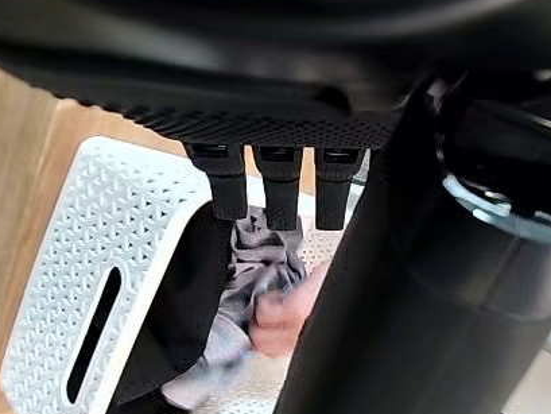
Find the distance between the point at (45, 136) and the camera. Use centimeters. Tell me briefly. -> Seen from the camera, the point at (45, 136) lies at a depth of 34.2 centimeters.
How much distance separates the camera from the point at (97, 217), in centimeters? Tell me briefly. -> The point at (97, 217) has a depth from the camera of 30.6 centimeters.
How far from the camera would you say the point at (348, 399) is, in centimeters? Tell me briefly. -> In camera coordinates, the point at (348, 399) has a depth of 6.9 centimeters.
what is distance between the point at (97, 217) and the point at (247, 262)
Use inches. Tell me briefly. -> The estimated distance from the point at (247, 262) to the point at (97, 217) is 5.1 inches.
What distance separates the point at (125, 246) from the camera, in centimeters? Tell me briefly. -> In camera coordinates, the point at (125, 246) has a depth of 28.3 centimeters.
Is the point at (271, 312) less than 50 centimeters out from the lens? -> yes
